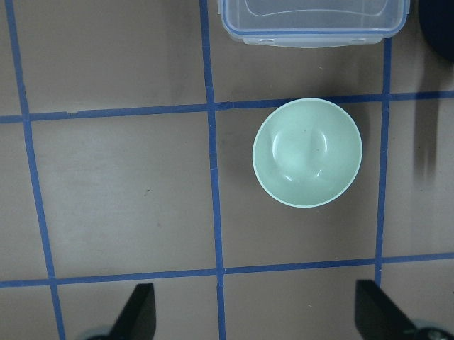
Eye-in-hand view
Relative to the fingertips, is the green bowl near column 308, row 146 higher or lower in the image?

Higher.

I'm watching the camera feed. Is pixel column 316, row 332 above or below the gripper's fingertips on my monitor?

Below.

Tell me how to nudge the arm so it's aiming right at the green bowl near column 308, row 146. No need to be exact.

10 cm right; 6 cm up.

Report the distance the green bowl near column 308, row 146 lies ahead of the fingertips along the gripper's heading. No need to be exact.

~30 cm.

